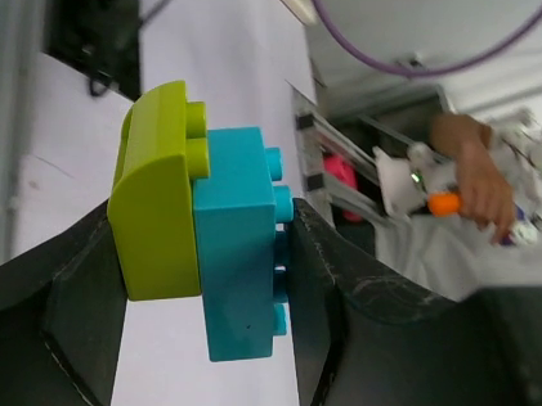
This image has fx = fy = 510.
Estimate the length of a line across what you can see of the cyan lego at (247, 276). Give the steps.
Physical span: about 6.8 cm
Edge pixels: (237, 128), (253, 358)
Apparent span = sqrt((253 - 237)^2 + (358 - 128)^2) = 231 px
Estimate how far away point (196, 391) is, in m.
0.447
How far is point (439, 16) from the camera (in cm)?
177.0
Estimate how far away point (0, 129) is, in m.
0.355
